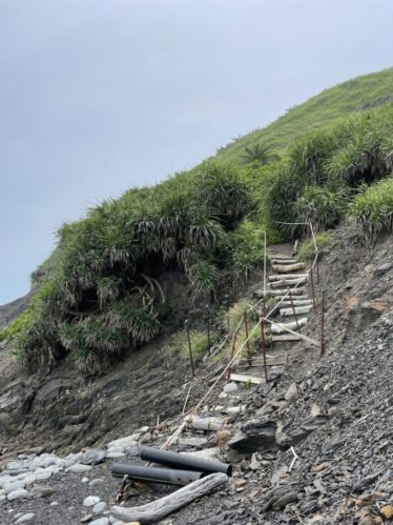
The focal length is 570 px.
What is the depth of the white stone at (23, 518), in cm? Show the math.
Edges: (15, 521), (34, 514)
True span ≈ 21.3 cm
Span in the image = √((34 - 15)² + (521 - 514)²) = 20 px
Depth = focal length × true span / span in the image = 570 × 21.3 / 20 = 607.0 cm
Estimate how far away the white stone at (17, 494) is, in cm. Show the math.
Edges: (7, 497), (27, 491)
True span ≈ 25.1 cm
Span in the image = √((27 - 7)² + (497 - 491)²) = 21 px
Depth = focal length × true span / span in the image = 570 × 25.1 / 21 = 681.3 cm
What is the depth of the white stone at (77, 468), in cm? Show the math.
Edges: (66, 469), (91, 469)
True span ≈ 30.9 cm
Span in the image = 91 - 66 = 25 px
Depth = focal length × true span / span in the image = 570 × 30.9 / 25 = 704.5 cm
